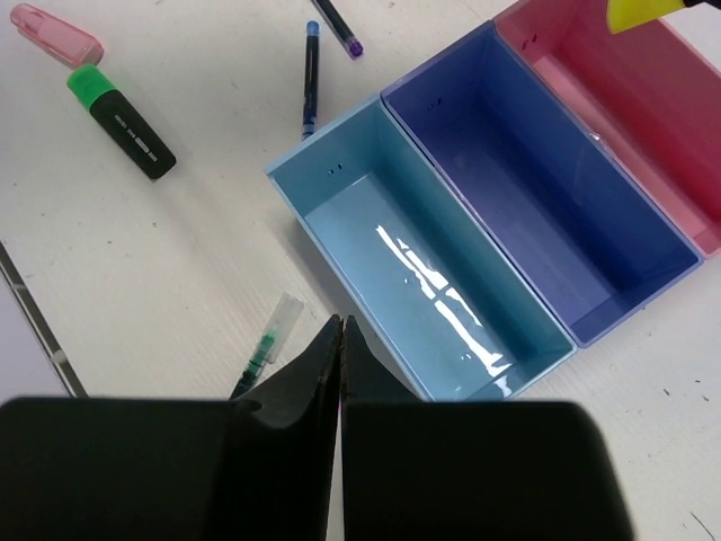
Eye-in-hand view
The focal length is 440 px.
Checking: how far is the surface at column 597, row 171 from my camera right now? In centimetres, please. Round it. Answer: 23 cm
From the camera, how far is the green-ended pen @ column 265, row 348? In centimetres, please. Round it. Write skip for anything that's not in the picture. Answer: 29 cm
